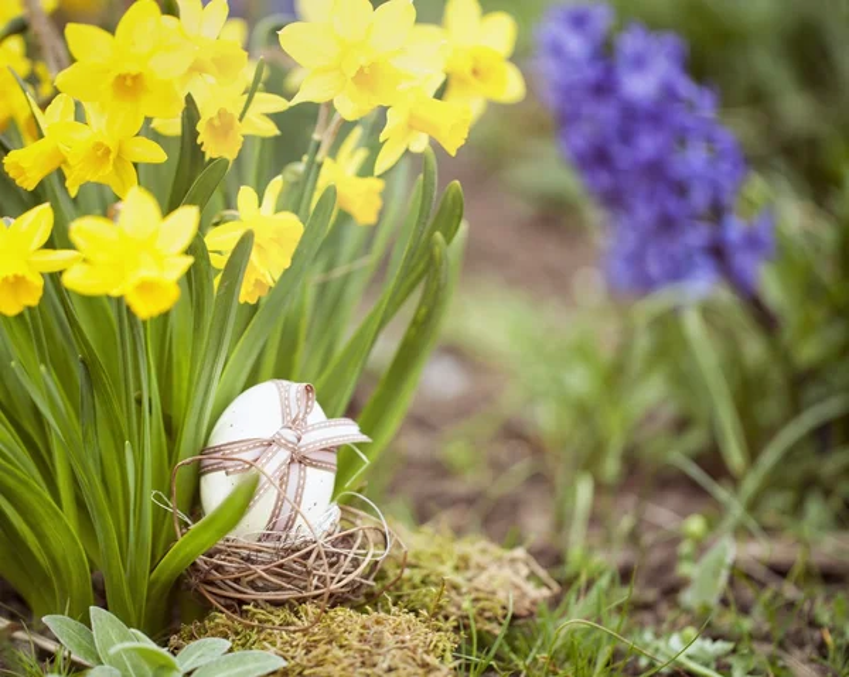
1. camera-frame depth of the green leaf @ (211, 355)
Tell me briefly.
The green leaf @ (211, 355) sits about 49.9 centimetres away.
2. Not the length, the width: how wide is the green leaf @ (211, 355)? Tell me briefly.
My estimate is 0.9 centimetres.
